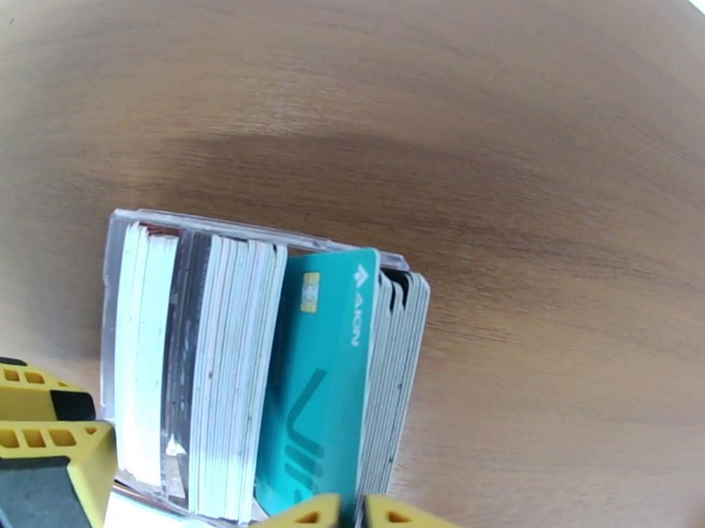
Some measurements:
Is the teal credit card left or right of the robot hand?

left

